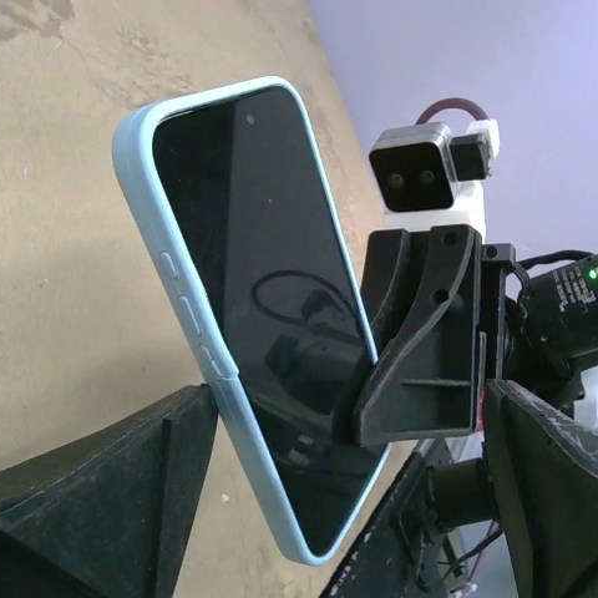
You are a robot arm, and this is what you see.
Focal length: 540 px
<question>lateral offset of the light blue case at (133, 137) from the end effector's fingertips. No need to be exact.</question>
<answer>That's 5 cm left.</answer>
<question>In the direction the fingers point, how far is the light blue case ahead of the jaws? No need to be exact.</question>
<answer>Something like 3 cm.</answer>
